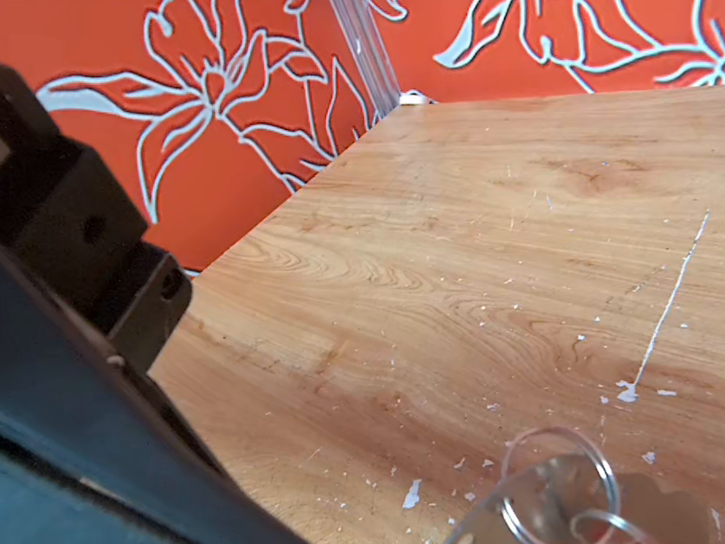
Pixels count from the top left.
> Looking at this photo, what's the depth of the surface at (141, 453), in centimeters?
8.3 cm
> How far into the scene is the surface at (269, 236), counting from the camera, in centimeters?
75.8 cm
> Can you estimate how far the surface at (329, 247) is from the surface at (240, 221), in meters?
0.235 m
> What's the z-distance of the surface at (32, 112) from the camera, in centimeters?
12.1 cm
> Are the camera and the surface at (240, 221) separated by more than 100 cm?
nope
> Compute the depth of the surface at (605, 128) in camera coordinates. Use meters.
0.587 m
